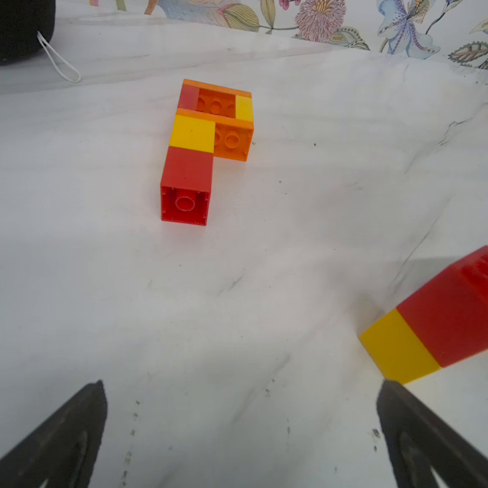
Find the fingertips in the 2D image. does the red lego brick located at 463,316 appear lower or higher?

Higher

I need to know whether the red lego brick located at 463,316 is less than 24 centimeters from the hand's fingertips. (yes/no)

Yes

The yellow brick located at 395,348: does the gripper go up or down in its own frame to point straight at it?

Down

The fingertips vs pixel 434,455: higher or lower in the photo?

Higher

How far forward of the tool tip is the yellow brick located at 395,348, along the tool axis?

4.9 centimeters

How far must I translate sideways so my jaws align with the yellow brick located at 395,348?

Right: 8.1 centimeters

